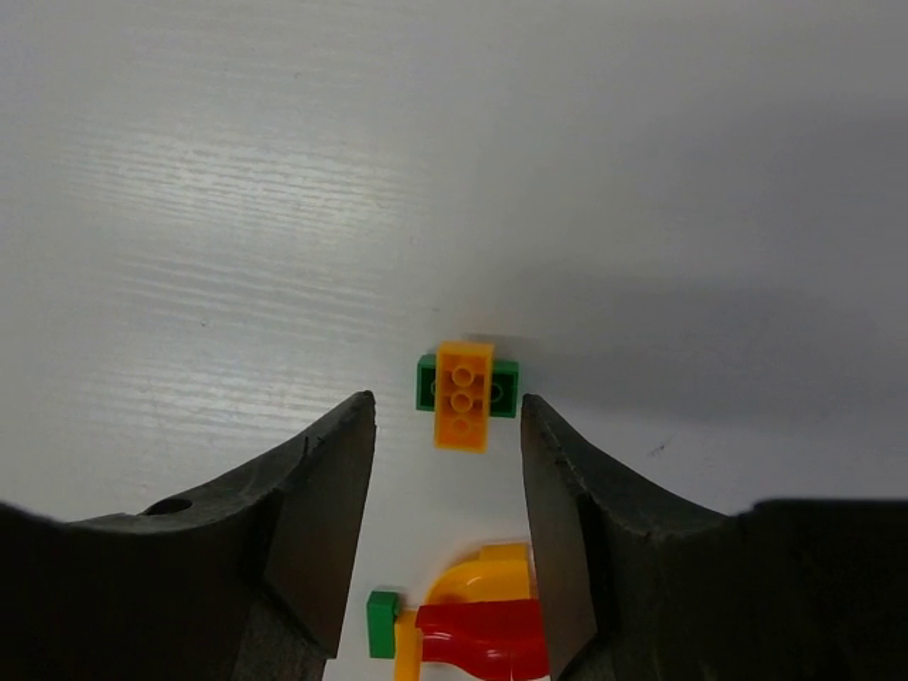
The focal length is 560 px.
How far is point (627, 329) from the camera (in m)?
0.176
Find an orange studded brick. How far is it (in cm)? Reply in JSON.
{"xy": [466, 395], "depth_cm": 16.8}
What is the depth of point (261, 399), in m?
0.194
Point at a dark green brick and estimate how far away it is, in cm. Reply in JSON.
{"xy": [502, 386], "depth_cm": 17.5}
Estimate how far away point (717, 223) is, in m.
0.165
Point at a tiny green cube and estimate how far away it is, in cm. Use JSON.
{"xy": [380, 624], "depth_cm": 20.3}
